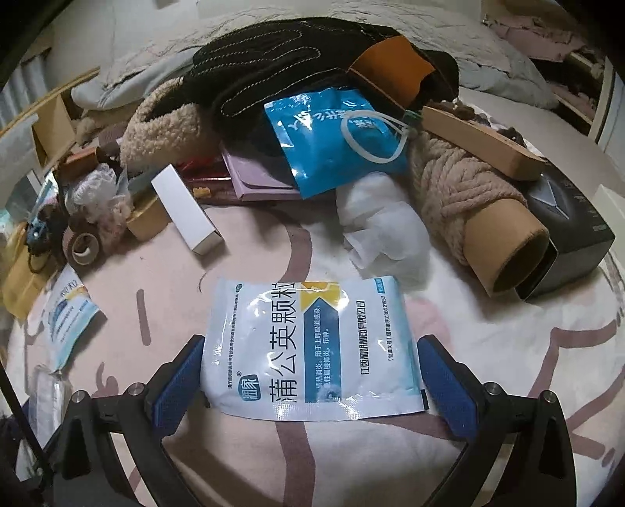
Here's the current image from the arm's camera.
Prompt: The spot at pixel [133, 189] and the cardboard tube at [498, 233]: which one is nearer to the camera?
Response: the cardboard tube at [498, 233]

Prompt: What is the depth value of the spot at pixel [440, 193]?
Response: about 10.1 cm

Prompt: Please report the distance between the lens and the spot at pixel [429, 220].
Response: about 11.7 cm

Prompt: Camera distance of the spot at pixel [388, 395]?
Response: about 8.4 cm

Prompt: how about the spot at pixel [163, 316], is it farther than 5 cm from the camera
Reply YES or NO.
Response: YES

